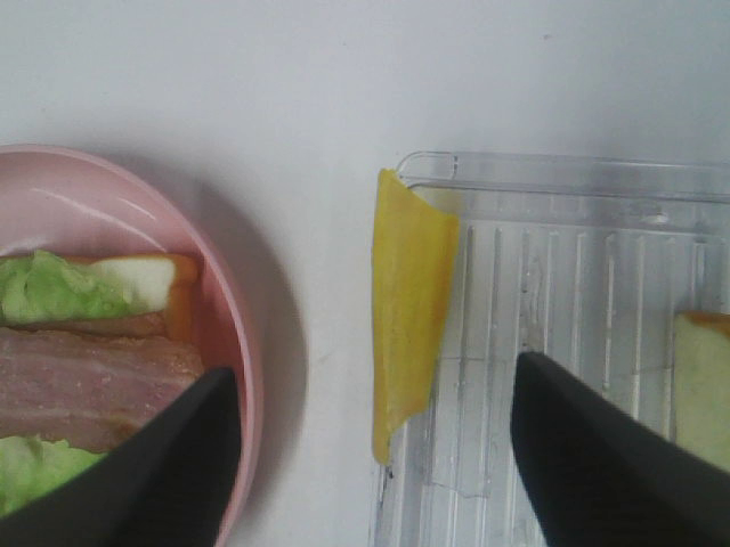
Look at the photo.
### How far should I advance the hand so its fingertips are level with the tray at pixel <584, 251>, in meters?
0.107 m.

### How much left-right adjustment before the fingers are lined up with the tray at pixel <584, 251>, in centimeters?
Right: 8.8 cm.

